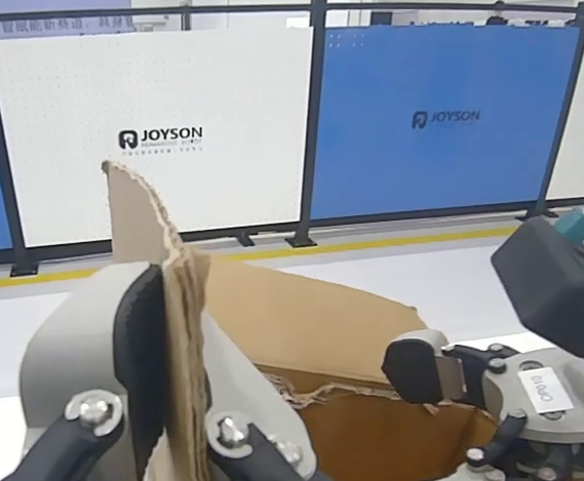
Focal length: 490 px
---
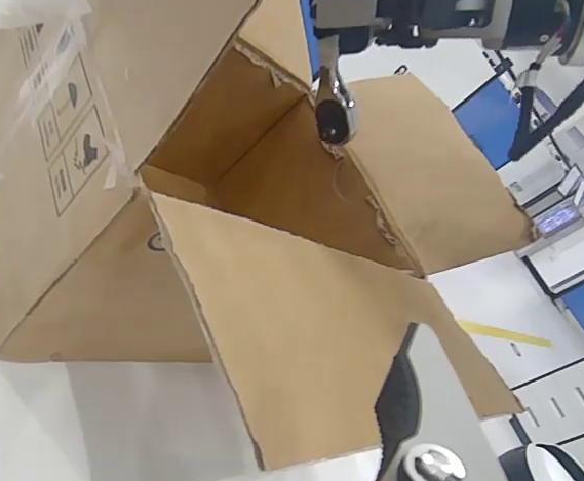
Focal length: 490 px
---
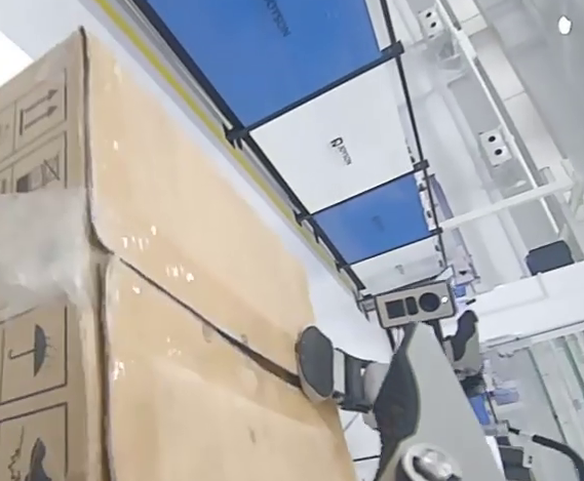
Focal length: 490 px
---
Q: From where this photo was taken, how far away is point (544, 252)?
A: 727cm
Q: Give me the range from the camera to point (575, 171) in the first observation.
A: 323cm
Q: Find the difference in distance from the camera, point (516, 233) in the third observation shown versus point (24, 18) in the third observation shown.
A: 597cm
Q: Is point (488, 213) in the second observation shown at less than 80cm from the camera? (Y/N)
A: Y
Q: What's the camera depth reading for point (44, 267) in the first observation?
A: 233cm
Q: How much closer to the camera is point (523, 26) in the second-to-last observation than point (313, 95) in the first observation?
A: 218cm
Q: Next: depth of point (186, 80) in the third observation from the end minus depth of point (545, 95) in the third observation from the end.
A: -68cm
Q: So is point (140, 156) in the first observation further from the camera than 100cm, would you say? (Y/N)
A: Y
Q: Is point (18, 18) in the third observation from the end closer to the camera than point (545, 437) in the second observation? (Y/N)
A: Y
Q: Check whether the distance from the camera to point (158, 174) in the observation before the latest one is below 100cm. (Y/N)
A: Y
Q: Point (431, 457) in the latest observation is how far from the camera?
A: 9cm
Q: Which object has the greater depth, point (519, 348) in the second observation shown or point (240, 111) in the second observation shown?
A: Point (519, 348) in the second observation shown
